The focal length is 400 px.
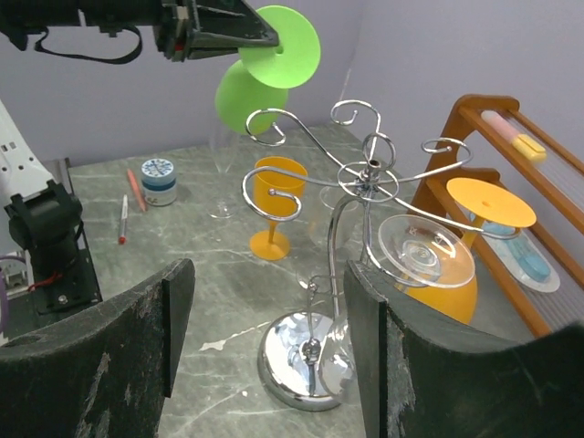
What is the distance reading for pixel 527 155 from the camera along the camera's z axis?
49.6 centimetres

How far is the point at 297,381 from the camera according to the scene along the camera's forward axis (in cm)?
52.3

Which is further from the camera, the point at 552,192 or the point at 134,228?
the point at 134,228

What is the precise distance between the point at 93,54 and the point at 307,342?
0.64m

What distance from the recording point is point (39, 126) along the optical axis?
75.4 cm

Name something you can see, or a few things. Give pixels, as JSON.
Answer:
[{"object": "wine glass rack", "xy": [370, 170]}]

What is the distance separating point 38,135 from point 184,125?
296 mm

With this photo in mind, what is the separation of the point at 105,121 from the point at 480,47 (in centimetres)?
75.3

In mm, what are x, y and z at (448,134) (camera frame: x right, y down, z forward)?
(245, -133, 624)

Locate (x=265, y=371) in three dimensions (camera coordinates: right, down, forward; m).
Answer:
(-0.037, 0.208, 0.538)

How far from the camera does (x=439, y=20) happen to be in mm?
799

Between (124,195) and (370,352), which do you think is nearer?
(370,352)

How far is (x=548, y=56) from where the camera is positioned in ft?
2.11

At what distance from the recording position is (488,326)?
0.66 m

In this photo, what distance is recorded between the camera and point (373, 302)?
0.327ft

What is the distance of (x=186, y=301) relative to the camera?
13.7 cm

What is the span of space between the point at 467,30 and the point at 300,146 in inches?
17.20

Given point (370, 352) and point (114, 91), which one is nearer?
point (370, 352)
